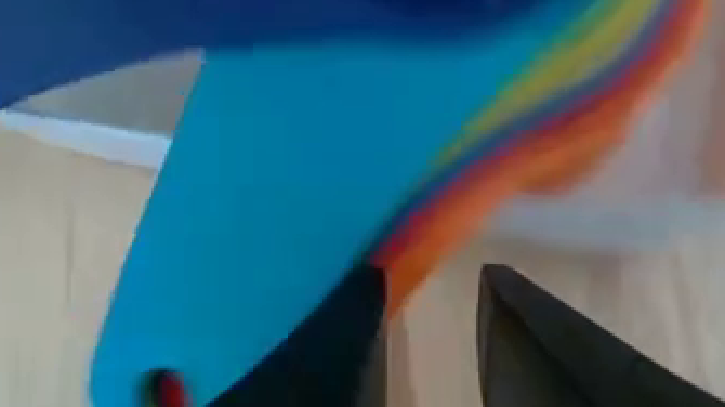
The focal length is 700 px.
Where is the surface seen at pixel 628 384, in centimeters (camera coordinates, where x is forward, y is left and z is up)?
(6.8, -2.6, -1.7)

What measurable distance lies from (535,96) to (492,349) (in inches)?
1.47

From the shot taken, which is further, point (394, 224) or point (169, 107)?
point (169, 107)

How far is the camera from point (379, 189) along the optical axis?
104mm

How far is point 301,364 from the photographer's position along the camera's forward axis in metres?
0.073

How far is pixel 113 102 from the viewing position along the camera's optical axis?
18.8 centimetres

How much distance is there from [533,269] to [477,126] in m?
0.066

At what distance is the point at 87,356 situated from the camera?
17.5 centimetres

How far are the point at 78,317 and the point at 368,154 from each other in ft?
0.358

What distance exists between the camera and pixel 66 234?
0.184 metres

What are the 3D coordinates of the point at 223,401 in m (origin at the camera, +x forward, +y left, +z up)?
(0.066, 0.013, -0.018)

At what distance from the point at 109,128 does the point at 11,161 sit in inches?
1.41

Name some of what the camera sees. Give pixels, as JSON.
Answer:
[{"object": "light blue handle", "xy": [208, 241]}]

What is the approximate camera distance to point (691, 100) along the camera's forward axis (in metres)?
0.160

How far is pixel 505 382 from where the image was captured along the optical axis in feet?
0.304

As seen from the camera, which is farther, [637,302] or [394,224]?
[637,302]

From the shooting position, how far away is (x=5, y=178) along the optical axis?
0.626 ft

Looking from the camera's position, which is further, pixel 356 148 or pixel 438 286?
pixel 438 286
